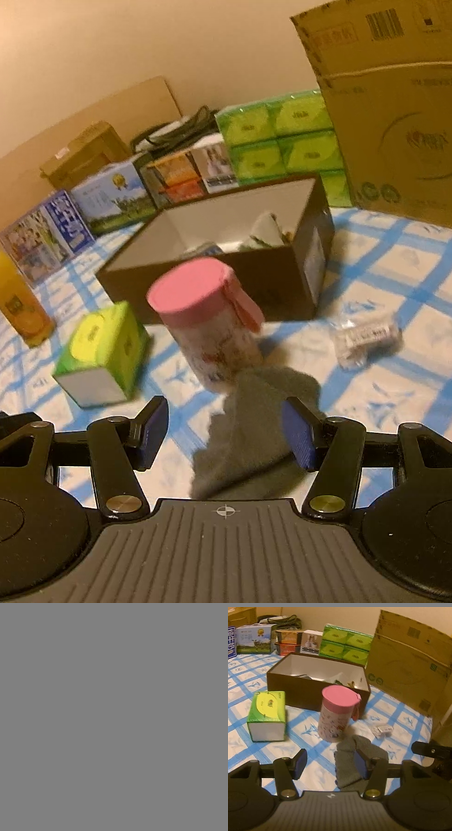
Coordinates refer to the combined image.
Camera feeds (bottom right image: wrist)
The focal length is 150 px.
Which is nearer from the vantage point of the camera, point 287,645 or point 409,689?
point 409,689

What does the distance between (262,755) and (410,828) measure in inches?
14.52

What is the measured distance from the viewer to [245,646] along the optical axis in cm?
74.5

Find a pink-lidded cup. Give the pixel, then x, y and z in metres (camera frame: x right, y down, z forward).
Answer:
(336, 714), at (-0.008, -0.011, 0.349)

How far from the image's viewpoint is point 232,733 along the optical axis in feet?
1.112

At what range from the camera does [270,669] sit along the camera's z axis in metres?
0.429

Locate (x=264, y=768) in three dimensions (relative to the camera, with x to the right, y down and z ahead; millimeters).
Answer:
(-49, 33, 83)

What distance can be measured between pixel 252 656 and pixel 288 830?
1023 millimetres

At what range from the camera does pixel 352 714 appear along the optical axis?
39.3cm

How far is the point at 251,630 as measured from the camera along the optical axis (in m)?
0.684

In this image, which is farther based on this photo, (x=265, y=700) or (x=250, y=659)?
(x=250, y=659)

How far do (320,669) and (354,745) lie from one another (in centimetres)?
42.2

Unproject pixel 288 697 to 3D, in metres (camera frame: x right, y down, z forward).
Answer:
(-0.171, -0.072, 0.460)

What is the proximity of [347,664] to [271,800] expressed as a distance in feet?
2.083

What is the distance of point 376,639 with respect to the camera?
60.4 centimetres

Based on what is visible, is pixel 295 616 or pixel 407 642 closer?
pixel 407 642

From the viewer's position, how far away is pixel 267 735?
341 millimetres

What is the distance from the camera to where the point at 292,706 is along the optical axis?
486 mm
